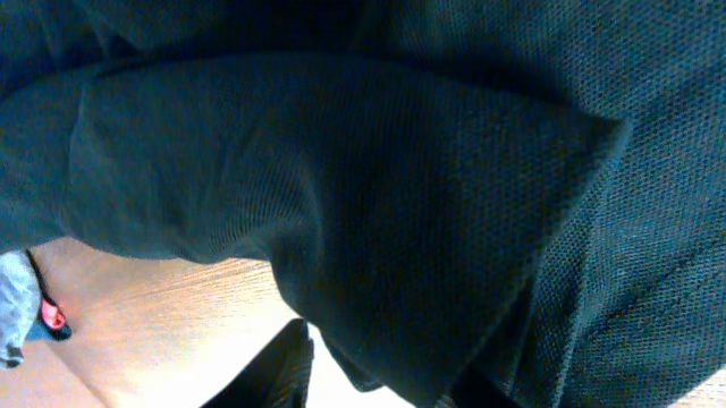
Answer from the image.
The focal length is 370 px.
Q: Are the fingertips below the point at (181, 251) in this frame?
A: Yes.
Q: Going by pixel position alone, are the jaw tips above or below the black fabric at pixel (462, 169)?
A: In the picture, the jaw tips are below the black fabric at pixel (462, 169).
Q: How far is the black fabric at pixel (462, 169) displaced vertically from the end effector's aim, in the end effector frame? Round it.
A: Around 0.05 m up, I think.
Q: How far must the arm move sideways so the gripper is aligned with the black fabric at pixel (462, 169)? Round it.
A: Best guess: 0.02 m to the right.
